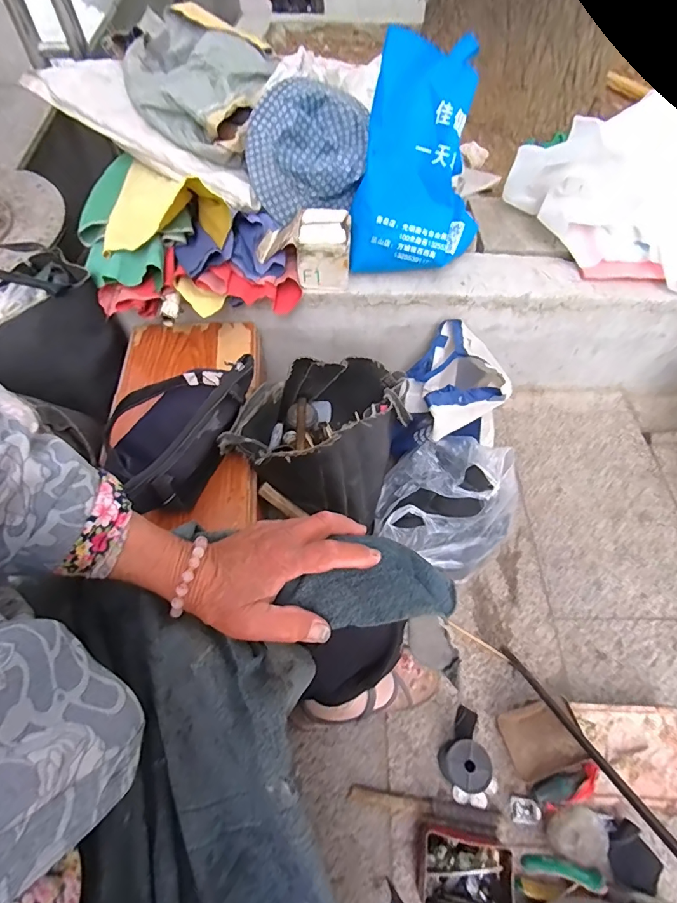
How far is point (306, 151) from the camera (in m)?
0.784
